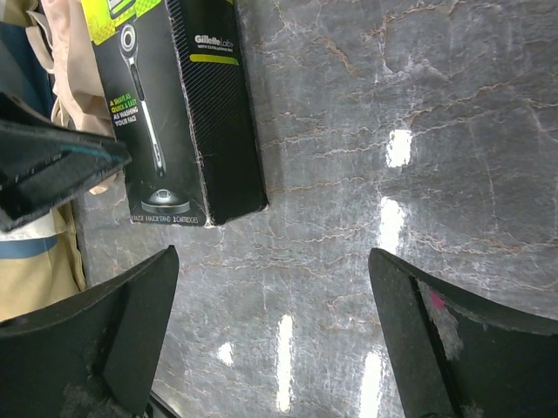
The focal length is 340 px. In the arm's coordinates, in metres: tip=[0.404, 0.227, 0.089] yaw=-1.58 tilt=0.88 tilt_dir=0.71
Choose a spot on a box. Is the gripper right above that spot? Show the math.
Box: at (169, 60)
Where the gripper would land: (352, 220)
Gap right in the picture ≈ -0.092 m
Gap up in the picture ≈ 0.092 m
Picture right, in the arm's axes = (cos(yaw), sin(yaw)) = (cos(-1.58), sin(-1.58)) = (-0.009, -1.000)
Picture up, in the arm's axes = (-sin(yaw), cos(yaw)) = (1.000, -0.009)
Move = gap right * picture right + gap up * picture up = -0.092 * (-0.009, -1.000) + 0.092 * (1.000, -0.009) = (0.093, 0.091) m
Goal = tip + move = (0.404, 0.227) + (0.093, 0.091) = (0.497, 0.318) m
Distance to move = sqrt(0.093^2 + 0.091^2) = 0.130 m
Lined up (within 0.02 m)? 0.130 >= 0.02, so no
